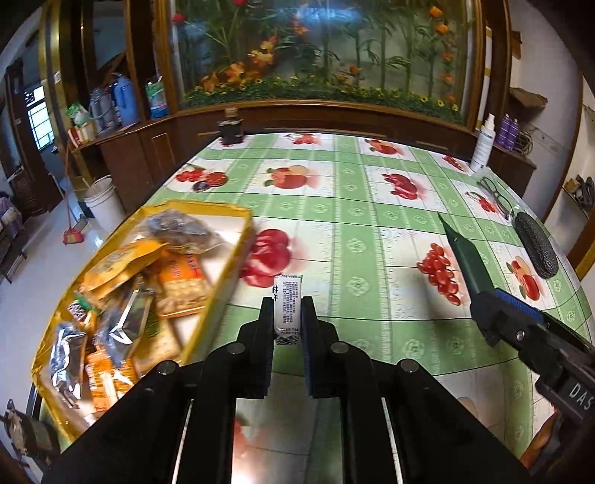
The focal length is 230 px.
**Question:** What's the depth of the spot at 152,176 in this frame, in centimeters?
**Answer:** 126.6 cm

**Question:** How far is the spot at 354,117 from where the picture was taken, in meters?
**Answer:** 1.045 m

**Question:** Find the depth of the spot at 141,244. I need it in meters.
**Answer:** 0.180 m

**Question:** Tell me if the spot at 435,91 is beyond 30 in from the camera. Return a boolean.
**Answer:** True

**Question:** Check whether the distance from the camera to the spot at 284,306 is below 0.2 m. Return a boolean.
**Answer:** True

